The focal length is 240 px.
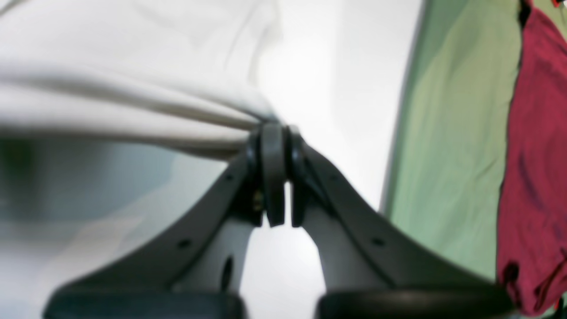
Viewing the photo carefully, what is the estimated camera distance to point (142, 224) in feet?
0.597

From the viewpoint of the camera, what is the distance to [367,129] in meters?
0.256

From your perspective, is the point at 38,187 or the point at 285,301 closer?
the point at 38,187

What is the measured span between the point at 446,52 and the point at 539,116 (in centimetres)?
20.7

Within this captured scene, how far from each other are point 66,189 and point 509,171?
50.0cm

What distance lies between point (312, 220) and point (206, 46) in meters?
0.175

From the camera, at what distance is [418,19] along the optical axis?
28.4 centimetres

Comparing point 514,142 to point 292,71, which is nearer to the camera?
point 292,71

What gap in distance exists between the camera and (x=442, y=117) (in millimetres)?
294

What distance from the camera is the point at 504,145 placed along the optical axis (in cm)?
33.7

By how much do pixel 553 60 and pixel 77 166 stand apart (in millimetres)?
631

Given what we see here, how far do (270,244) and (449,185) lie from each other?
0.774 ft

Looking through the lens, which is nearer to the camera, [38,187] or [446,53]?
[38,187]

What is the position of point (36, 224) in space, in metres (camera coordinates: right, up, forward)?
(-0.166, -0.043, 0.160)

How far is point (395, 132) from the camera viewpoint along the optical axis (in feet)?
0.883

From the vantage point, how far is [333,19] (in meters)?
0.243

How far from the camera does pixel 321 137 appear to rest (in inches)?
9.31

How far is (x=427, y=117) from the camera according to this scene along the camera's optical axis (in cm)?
28.5

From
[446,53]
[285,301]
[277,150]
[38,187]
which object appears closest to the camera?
[277,150]

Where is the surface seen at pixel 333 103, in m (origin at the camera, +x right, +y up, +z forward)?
(0.049, 0.056, 0.241)

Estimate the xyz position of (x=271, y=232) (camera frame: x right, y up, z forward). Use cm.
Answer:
(-1.2, -6.6, 21.8)

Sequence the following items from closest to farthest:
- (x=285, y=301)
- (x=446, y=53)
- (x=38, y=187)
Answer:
(x=38, y=187)
(x=285, y=301)
(x=446, y=53)

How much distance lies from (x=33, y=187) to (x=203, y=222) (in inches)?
6.82
